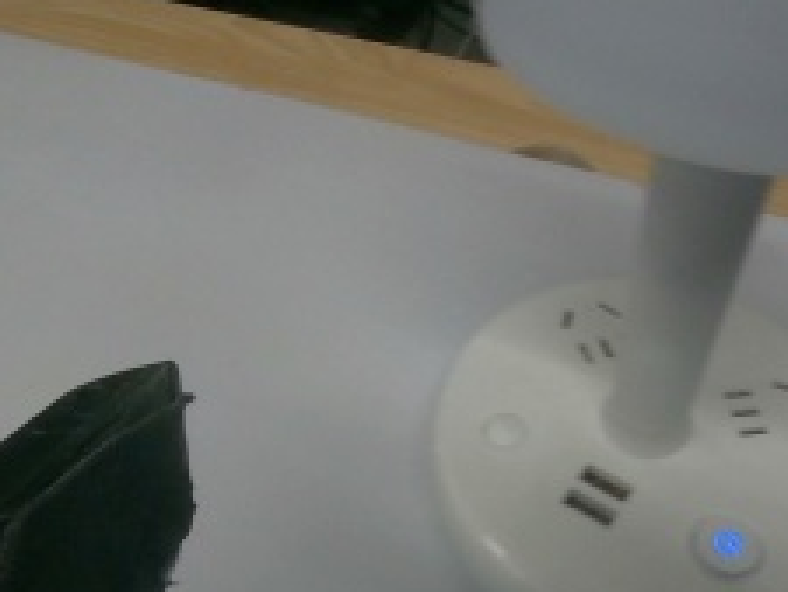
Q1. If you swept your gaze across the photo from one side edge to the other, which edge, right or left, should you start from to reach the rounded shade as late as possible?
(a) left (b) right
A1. a

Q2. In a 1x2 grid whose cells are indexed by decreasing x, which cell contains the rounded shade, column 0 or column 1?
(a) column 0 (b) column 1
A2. a

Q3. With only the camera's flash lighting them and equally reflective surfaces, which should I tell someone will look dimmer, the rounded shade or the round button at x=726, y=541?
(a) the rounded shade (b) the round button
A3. b

